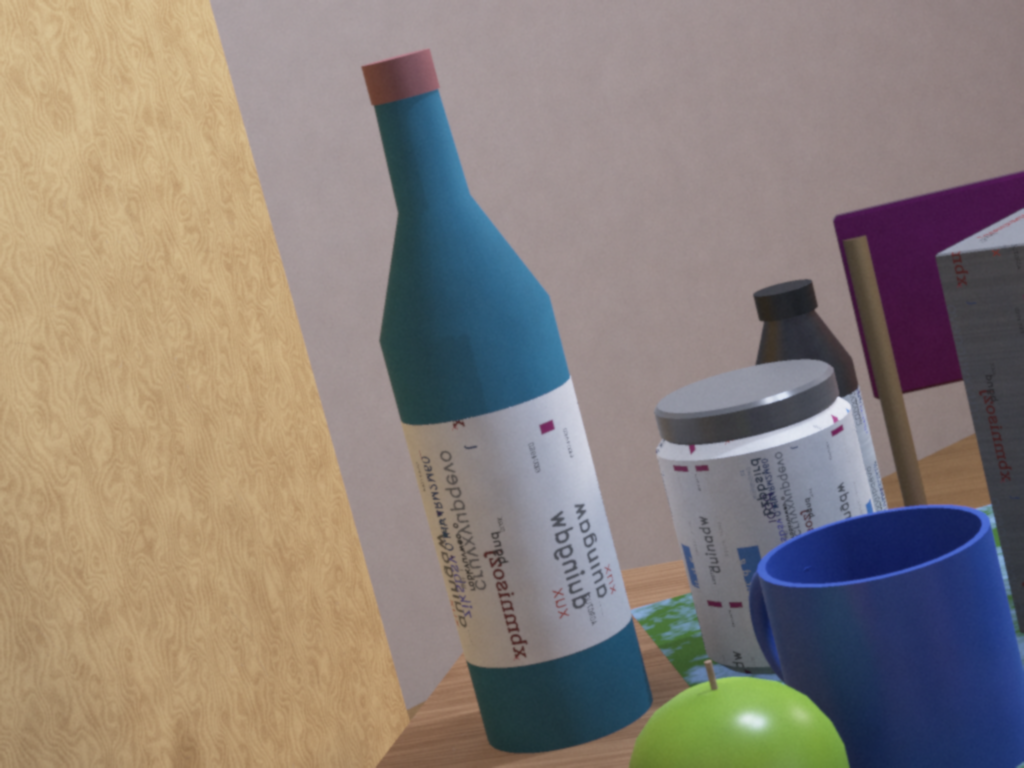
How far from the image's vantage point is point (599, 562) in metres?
0.970

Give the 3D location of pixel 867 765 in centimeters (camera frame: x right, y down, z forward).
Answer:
(12.9, 13.9, 82.2)

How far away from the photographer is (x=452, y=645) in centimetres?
413.3

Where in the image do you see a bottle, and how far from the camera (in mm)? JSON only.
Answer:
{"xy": [498, 447], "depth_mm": 945}

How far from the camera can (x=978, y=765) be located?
0.817m

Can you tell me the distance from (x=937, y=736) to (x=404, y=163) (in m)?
0.325

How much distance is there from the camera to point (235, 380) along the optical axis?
3.771ft

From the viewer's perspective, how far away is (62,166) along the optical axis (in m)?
1.016

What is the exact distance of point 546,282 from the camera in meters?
4.266

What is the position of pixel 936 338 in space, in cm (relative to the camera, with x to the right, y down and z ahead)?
(50.6, -5.4, 269.5)

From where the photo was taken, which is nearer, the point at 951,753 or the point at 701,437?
the point at 951,753

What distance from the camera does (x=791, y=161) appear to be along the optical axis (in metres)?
4.642

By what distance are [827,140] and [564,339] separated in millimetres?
812

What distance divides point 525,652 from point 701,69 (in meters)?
3.633

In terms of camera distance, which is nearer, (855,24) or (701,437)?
(701,437)

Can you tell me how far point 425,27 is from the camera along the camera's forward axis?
410.7 cm

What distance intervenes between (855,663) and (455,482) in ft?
0.697

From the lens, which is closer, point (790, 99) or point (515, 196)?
point (515, 196)
